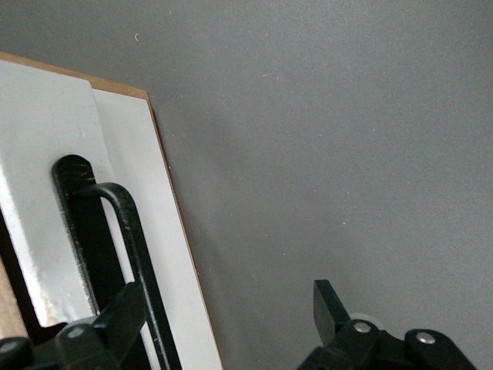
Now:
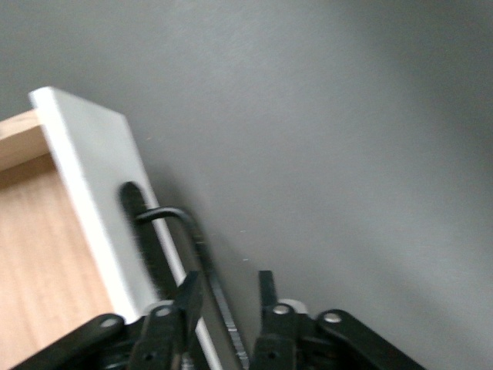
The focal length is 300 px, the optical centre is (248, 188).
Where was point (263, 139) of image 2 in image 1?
[395, 96]
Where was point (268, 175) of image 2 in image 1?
[390, 138]
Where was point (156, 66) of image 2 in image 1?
out of view
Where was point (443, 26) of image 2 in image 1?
out of view
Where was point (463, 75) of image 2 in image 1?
out of view
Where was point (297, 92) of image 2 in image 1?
[451, 46]
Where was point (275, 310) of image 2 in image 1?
on the gripper
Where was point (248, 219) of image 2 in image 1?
[355, 182]
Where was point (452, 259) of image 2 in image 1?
out of view
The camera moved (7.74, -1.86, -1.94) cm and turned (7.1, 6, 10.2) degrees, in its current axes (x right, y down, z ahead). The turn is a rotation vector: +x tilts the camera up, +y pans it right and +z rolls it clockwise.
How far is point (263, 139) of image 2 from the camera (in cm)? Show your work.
In image 1: (395, 96)
Lens distortion: small
Corrected for the turn = (395, 96) rotated by (-7.1, -6, -10.2) degrees = (340, 118)
Parallax in x = 340 − 263 = 77 px
Pixels from centre = 340 − 248 = 92 px
Depth = (focal length × move right − pixels from centre × move ahead) / parallax = (300 × 7.74 − 92 × (-1.94)) / 77 = (2322 − (-178.48)) / 77 = 2500.48 / 77 = 32.5 cm
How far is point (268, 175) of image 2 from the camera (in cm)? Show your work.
In image 1: (390, 138)
Lens distortion: small
Corrected for the turn = (390, 138) rotated by (-7.1, -6, -10.2) degrees = (344, 157)
Parallax in x = 344 − 268 = 76 px
Pixels from centre = 344 − 248 = 96 px
Depth = (focal length × move right − pixels from centre × move ahead) / parallax = (300 × 7.74 − 96 × (-1.94)) / 76 = (2322 − (-186.24)) / 76 = 2508.24 / 76 = 33.0 cm
